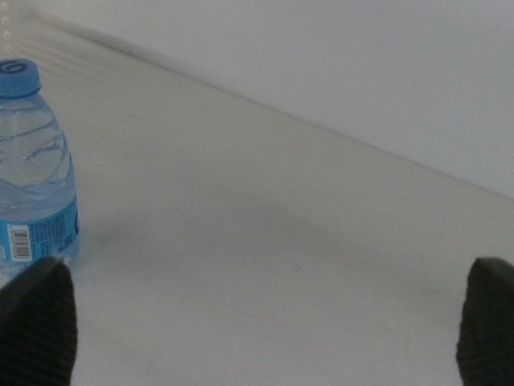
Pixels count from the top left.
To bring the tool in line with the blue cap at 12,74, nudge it left.
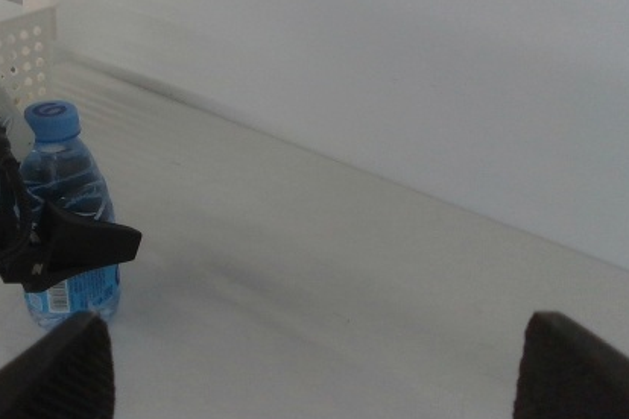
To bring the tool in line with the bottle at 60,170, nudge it left.
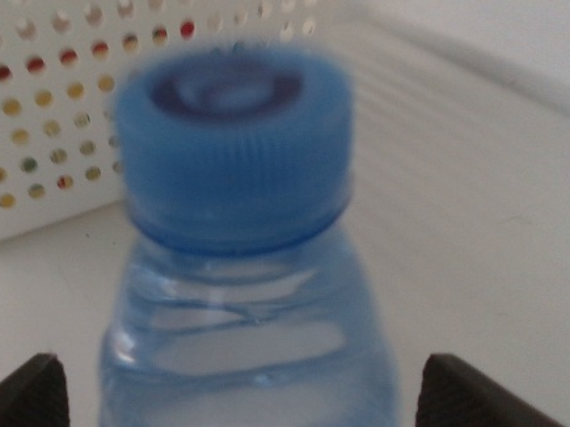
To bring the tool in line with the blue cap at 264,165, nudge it right.
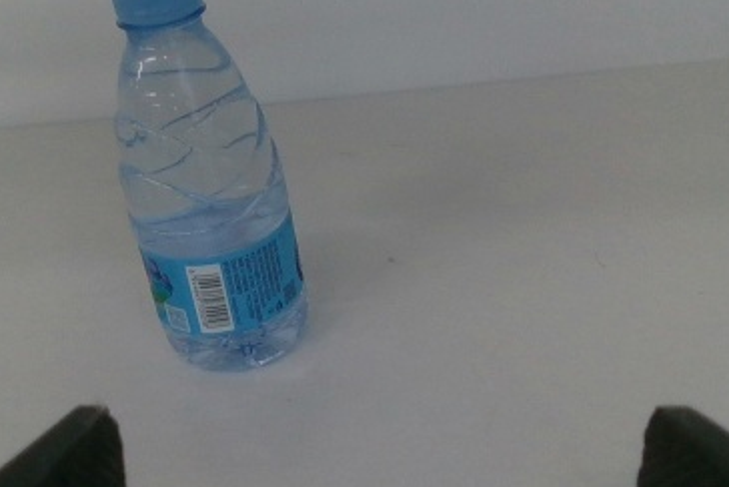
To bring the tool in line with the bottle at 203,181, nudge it left.
